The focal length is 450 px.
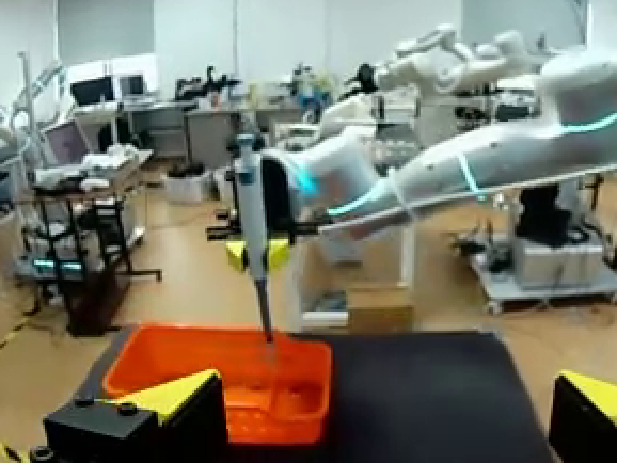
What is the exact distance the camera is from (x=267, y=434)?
52.7 centimetres

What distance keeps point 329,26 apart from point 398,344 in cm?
482.5

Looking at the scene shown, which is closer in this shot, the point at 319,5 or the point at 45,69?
the point at 45,69

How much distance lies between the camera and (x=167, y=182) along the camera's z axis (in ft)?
12.447

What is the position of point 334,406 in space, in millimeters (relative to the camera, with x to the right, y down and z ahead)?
(30, 245, 603)

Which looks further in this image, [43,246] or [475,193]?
[43,246]

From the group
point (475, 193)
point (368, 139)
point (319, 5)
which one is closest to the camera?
point (475, 193)

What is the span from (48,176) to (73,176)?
139mm

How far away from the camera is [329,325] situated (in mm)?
2117

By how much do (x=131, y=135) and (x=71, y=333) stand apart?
3608 millimetres

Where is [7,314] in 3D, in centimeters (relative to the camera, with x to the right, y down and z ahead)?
(-182.0, 50.3, 224.4)

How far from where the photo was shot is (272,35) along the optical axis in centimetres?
483.2

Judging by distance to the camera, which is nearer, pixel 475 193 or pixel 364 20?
pixel 475 193

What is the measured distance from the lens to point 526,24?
455.4 centimetres

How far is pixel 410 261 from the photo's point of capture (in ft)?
6.302

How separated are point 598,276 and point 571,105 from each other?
201.5cm

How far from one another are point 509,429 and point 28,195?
2.008 metres

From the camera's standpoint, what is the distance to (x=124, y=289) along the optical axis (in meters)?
2.491

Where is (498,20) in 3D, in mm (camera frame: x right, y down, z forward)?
(2165, -2504, 4578)

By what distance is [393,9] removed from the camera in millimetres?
4680

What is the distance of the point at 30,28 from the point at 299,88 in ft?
13.230

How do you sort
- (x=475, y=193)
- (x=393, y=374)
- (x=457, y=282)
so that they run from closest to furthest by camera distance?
(x=475, y=193) < (x=393, y=374) < (x=457, y=282)

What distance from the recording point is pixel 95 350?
1958mm
